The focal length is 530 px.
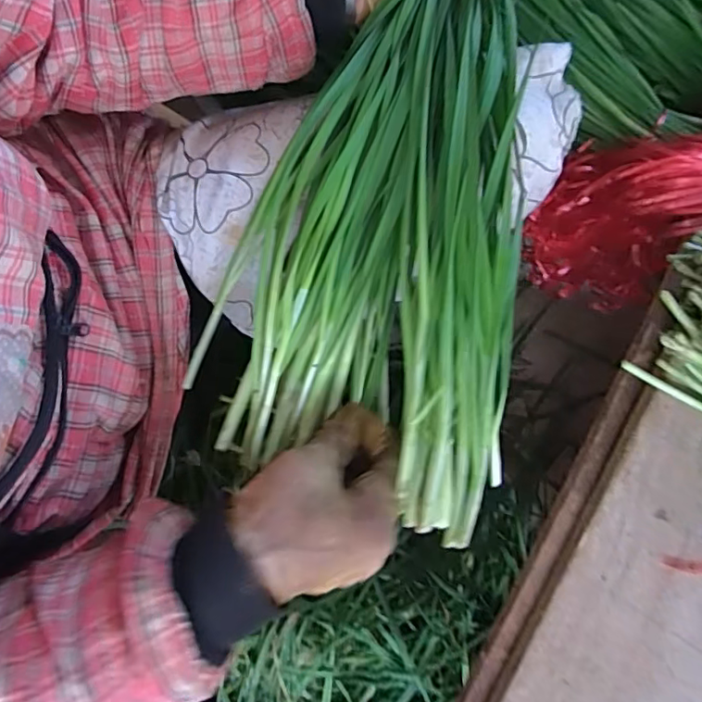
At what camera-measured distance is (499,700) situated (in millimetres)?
376

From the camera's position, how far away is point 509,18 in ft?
0.950

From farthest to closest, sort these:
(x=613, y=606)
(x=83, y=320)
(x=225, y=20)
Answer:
(x=613, y=606), (x=83, y=320), (x=225, y=20)

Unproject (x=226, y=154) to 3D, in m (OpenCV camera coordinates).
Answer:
(-0.088, -0.139, 0.340)

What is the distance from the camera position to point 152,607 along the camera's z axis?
0.240 m

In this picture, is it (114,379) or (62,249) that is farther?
(114,379)

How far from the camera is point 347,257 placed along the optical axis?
0.949ft

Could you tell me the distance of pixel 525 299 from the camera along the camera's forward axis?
0.789 metres

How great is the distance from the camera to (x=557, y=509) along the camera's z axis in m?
0.404

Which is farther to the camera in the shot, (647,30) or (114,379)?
(647,30)

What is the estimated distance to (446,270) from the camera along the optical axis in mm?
281

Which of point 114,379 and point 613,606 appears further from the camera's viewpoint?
point 613,606

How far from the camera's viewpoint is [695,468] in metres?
0.394

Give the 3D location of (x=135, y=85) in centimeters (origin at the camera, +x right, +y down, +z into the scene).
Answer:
(-13.8, -17.0, 29.7)

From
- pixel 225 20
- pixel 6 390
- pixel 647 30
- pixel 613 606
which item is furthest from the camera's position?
pixel 647 30

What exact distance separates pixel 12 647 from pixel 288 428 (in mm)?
163

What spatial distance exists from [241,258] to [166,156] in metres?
0.098

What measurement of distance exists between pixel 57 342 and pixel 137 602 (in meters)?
0.145

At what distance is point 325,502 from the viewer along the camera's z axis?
267 millimetres

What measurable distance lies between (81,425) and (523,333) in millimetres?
628

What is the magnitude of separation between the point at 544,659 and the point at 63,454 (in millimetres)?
316

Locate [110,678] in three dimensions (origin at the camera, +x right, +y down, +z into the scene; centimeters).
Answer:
(-10.6, 13.8, 24.0)

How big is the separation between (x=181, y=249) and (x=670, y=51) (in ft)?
1.577
